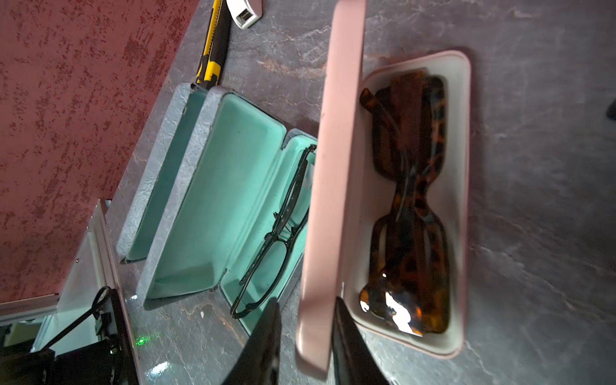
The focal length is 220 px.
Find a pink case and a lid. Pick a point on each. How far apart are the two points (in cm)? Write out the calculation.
Pink case: pixel (338, 227), depth ≈ 8.9 cm
Lid: pixel (345, 55), depth ≈ 9.8 cm
Difference across the image ≈ 7.2 cm
Depth difference = 9.8 − 8.9 = 0.9 cm
Distance = √(difference across the image² + depth difference²) = √(7.2² + 0.9²) = 7.3 cm
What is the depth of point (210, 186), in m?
0.165
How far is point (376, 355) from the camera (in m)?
0.145
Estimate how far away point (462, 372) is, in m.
0.121
